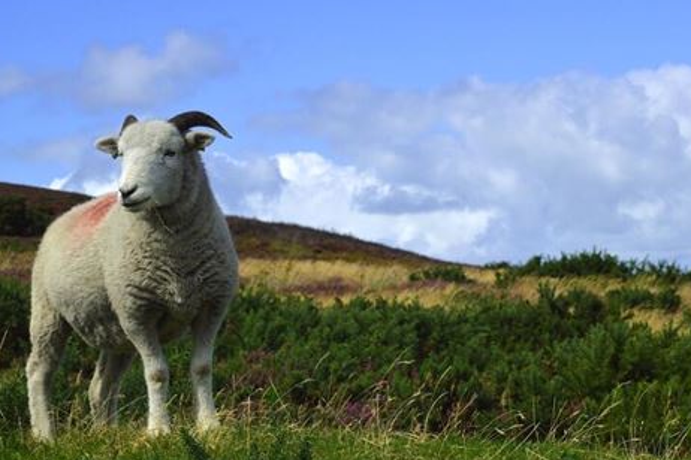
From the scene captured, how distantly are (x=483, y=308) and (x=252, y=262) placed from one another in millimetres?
15981

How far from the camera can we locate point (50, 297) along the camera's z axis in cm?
843

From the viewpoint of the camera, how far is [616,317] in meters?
16.3

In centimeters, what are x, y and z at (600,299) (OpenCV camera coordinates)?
(403, 110, 1748)

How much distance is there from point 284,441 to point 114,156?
2444 mm

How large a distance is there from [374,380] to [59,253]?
3.98m

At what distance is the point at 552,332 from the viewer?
14.7m

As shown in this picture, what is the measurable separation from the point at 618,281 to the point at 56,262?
16.9 m

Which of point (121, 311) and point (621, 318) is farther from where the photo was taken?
point (621, 318)

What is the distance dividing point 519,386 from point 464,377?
26.3 inches

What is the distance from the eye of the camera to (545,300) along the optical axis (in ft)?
52.6

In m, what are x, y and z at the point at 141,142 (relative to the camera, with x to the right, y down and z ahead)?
(-1.29, -0.55, 7.05)

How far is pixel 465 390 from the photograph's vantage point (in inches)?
415

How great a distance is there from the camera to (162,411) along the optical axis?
23.7 ft

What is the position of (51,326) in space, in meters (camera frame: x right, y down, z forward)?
(-2.25, 0.74, 8.56)

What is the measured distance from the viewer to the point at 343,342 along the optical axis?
12974 mm

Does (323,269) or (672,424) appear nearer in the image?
(672,424)

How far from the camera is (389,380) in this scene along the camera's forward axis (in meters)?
11.2

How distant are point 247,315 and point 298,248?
88.4 ft

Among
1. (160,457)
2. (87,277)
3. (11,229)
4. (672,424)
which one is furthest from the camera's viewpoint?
(11,229)

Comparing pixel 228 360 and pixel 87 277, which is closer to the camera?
pixel 87 277

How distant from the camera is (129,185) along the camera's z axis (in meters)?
6.83

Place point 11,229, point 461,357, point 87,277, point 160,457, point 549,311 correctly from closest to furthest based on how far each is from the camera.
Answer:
point 160,457, point 87,277, point 461,357, point 549,311, point 11,229
